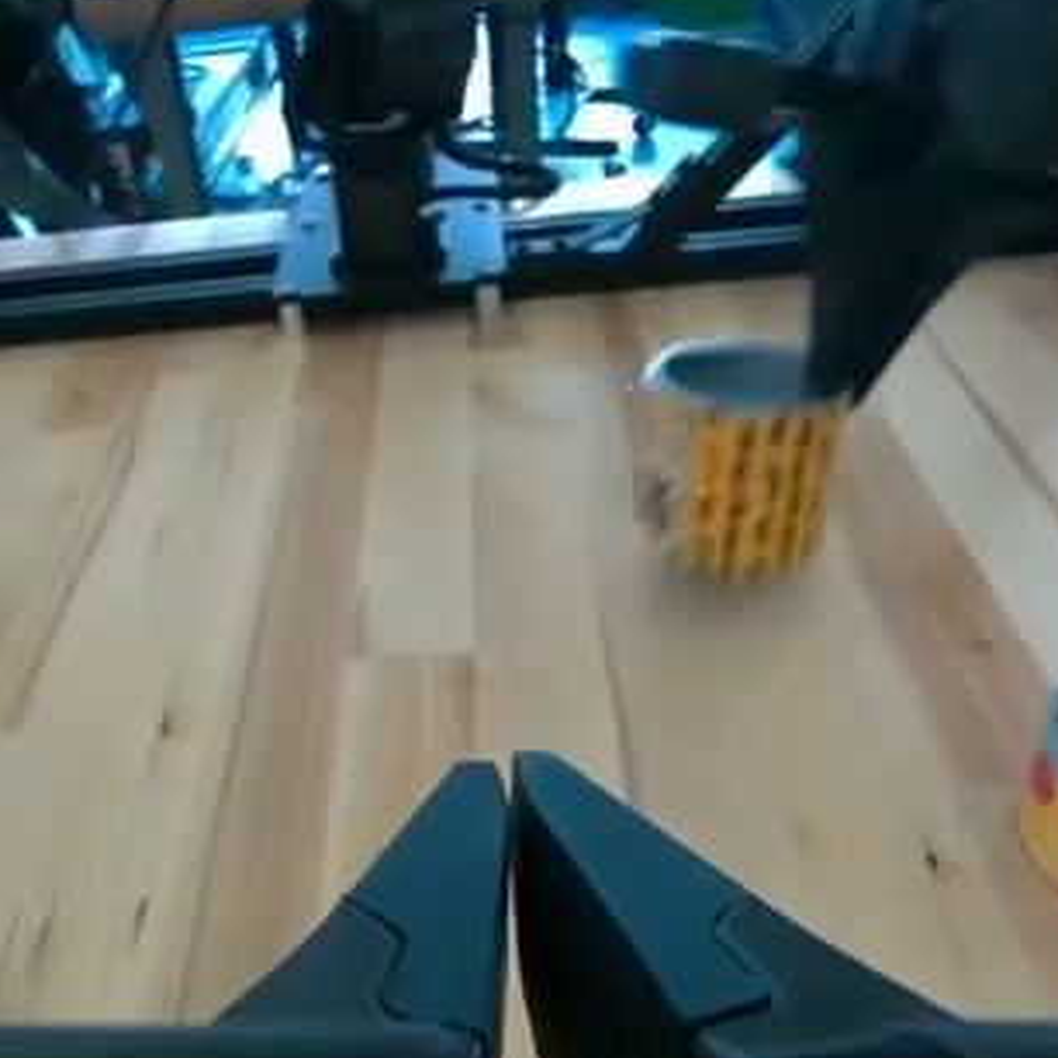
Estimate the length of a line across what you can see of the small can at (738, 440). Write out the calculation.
Physical span ≈ 8.2 cm
Edges: (738, 340), (738, 579)
Span in pixels = 579 - 340 = 239 px
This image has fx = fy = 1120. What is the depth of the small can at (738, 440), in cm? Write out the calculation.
Distance = focal length · physical span / span in pixels = 1120 · 8.2 / 239 = 38.4 cm
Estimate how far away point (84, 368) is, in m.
0.60
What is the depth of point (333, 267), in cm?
60.8
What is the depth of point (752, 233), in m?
0.60
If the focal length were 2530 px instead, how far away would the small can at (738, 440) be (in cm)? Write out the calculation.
Distance = focal length · physical span / span in pixels = 2530 · 8.2 / 239 = 86.8 cm
